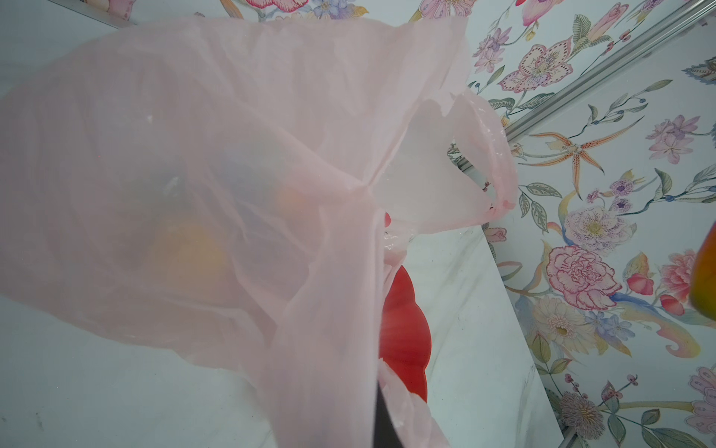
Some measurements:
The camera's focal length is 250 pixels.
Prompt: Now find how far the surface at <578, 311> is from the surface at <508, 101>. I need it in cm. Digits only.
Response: 55

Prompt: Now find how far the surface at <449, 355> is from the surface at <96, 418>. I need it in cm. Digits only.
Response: 47

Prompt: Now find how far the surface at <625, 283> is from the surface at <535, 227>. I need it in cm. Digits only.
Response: 22

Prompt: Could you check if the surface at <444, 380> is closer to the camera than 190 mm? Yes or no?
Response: no

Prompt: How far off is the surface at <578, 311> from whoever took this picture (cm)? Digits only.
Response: 64

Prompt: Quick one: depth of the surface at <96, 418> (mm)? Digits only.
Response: 199

